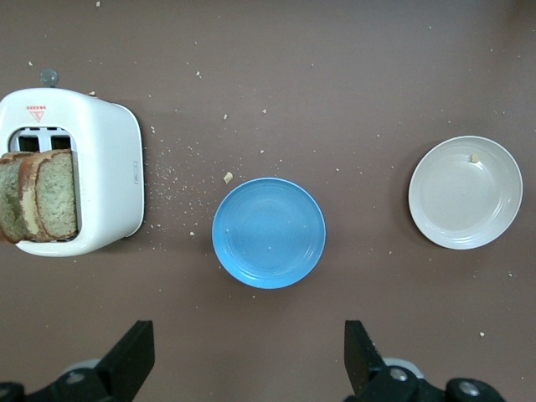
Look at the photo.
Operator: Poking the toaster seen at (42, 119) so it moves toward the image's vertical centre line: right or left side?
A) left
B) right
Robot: A)
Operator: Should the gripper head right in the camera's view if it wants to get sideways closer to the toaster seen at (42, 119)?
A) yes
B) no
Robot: B)
